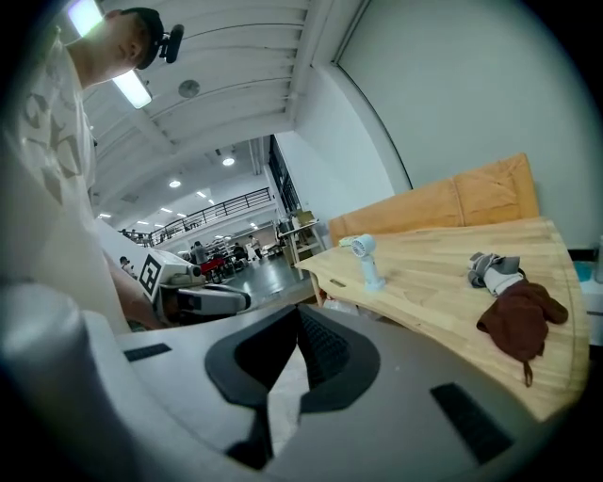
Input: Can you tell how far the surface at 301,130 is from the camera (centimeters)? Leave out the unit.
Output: 192.8
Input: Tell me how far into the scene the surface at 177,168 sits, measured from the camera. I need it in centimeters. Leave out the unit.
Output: 420.9
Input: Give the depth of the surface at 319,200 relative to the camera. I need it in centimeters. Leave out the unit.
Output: 227.5
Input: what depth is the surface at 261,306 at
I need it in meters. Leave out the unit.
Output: 1.804
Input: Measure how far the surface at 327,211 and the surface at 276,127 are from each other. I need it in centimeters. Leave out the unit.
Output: 159.5
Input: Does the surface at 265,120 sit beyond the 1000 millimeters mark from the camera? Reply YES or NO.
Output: YES
